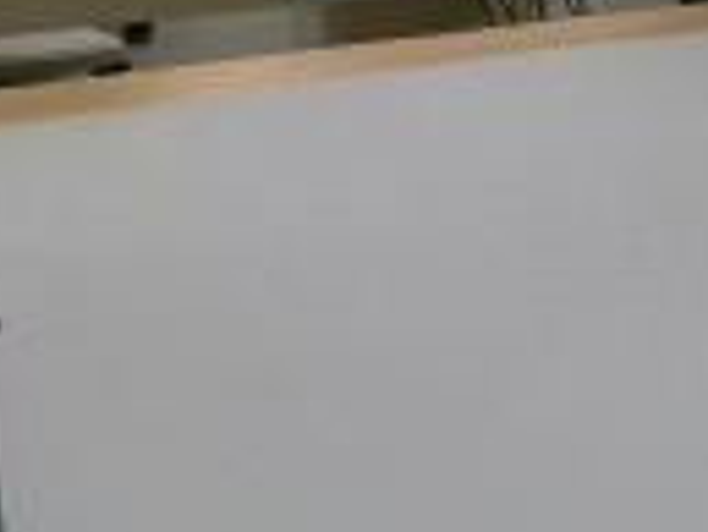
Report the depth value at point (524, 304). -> 32.9 centimeters
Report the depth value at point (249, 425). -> 27.5 centimeters
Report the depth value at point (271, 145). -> 42.7 centimeters
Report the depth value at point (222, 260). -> 34.9 centimeters
